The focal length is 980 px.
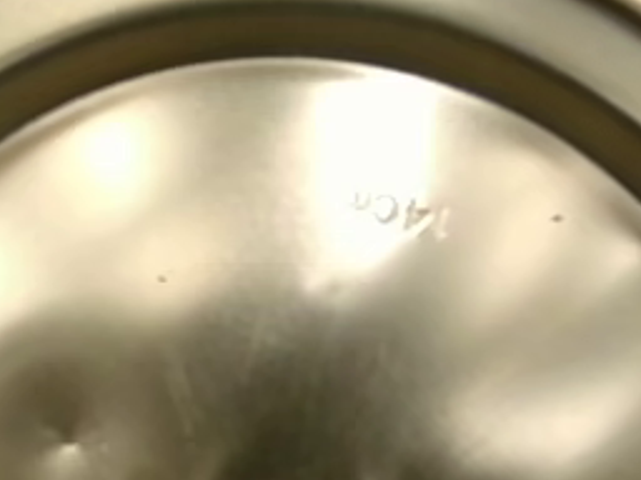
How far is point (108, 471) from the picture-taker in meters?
0.145

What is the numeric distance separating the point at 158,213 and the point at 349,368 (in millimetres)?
37

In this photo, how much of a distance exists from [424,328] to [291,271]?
2.1 centimetres

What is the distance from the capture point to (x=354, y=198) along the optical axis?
146mm

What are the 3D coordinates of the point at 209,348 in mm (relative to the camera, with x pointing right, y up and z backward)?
(-16, -16, -145)

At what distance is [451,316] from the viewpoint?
0.471 ft

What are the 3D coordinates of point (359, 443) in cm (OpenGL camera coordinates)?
(0.6, -3.0, -14.2)

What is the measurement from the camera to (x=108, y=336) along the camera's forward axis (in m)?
0.146

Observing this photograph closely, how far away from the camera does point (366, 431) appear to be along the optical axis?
14.2 centimetres

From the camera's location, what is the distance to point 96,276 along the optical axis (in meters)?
0.147

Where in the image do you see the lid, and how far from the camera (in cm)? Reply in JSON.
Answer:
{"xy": [281, 223], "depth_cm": 14.6}

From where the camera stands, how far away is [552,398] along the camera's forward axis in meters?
0.142

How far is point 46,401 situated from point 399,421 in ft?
0.174

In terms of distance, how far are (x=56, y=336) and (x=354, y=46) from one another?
62 millimetres

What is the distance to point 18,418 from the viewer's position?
148 mm
